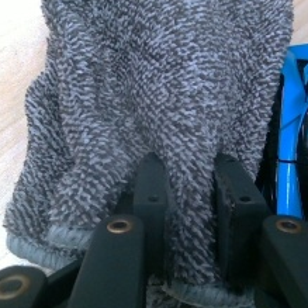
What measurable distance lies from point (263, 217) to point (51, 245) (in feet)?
0.20

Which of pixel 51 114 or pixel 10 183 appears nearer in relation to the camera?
pixel 51 114

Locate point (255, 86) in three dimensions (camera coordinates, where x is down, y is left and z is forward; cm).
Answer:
(-2.1, -3.2, 9.7)

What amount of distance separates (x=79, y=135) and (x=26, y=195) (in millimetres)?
26

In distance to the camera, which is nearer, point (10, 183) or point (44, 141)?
point (44, 141)

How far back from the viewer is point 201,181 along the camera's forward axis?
8.1 cm

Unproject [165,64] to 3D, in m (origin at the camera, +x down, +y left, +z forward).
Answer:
(-0.026, -0.003, 0.090)

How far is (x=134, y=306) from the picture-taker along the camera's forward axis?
4.8cm

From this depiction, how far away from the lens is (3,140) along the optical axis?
0.405ft

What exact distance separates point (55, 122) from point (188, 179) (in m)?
0.05

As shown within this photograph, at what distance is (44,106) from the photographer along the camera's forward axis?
0.321 feet

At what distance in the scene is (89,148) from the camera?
3.41 inches

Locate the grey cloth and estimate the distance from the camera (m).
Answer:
(155, 82), 0.090 m

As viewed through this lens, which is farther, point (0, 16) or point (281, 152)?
point (0, 16)

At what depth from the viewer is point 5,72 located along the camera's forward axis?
13.3 centimetres

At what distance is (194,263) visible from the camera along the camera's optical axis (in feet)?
0.26

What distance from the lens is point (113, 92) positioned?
9.6 cm

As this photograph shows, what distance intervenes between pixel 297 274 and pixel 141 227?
0.103 feet
